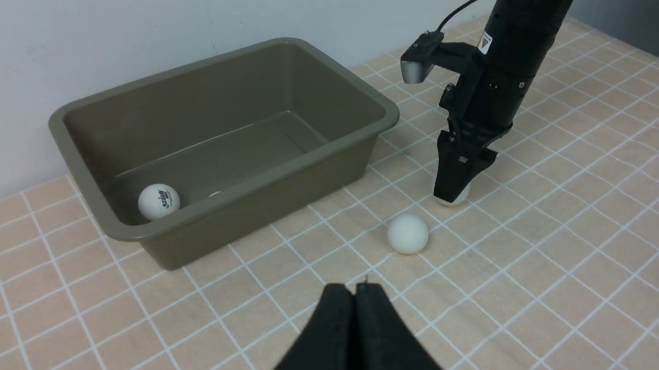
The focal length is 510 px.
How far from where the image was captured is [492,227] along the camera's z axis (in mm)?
541

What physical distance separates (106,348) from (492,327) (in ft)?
1.093

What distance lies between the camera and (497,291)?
47.7 centimetres

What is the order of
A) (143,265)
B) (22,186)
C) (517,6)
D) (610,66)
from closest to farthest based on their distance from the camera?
(517,6), (143,265), (22,186), (610,66)

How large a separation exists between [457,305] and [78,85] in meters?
0.454

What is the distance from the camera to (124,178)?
1.953 ft

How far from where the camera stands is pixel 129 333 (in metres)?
0.448

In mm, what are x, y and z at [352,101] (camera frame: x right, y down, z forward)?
(26, -95, 579)

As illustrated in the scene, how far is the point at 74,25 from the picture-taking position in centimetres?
52.2

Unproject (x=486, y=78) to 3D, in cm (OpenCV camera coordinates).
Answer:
(13.4, -9.1, 43.6)

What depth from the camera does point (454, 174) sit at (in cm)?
49.9

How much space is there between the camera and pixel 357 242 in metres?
0.526

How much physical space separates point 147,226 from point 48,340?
14.1 centimetres

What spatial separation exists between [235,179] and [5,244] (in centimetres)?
23.8

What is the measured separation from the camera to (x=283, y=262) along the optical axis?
0.505 metres

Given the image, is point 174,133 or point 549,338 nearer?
point 549,338

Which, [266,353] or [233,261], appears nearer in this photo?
[266,353]

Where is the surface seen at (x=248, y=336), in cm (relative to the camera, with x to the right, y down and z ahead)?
(-7.0, 13.2, 44.3)

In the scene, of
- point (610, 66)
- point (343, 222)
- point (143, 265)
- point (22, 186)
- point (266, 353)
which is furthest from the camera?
point (610, 66)

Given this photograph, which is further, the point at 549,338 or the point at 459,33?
the point at 459,33

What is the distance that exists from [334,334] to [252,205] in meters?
0.402

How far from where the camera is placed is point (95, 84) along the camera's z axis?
1.872 feet

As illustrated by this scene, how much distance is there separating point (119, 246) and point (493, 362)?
1.227ft
